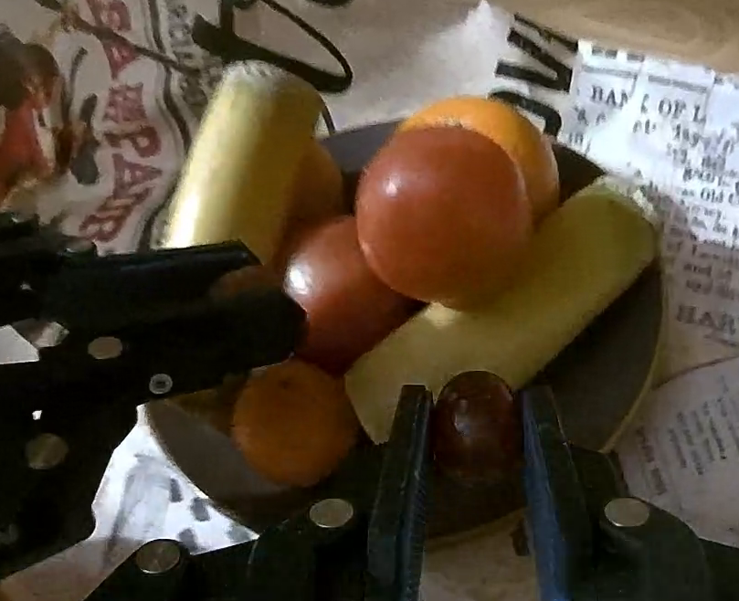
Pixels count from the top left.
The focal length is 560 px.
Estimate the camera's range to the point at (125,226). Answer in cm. Approximately 28.7 cm
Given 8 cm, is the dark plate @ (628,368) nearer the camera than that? No
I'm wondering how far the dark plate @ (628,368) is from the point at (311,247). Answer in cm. Approximately 10.3 cm
